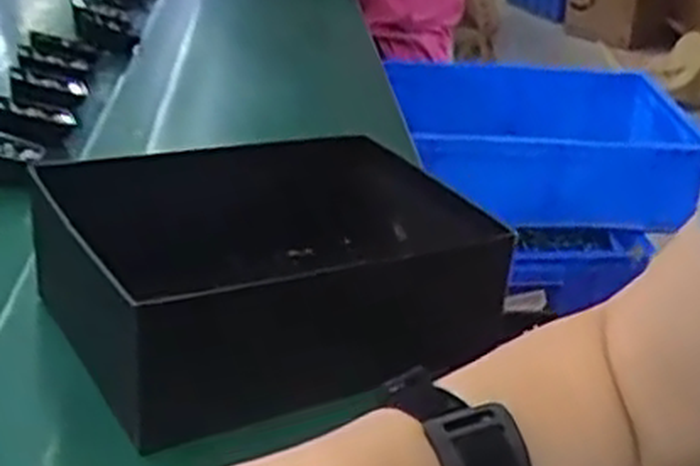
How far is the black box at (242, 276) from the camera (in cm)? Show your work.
Endpoints: (39, 288), (515, 240)
Actual size ~ 29.2 cm
Size in pixels = sqrt((515 - 39)**2 + (288 - 240)**2) = 478 px
Focal length ~ 950 px
Depth = focal length * actual size / size in pixels = 950 * 29.2 / 478 = 58.0 cm
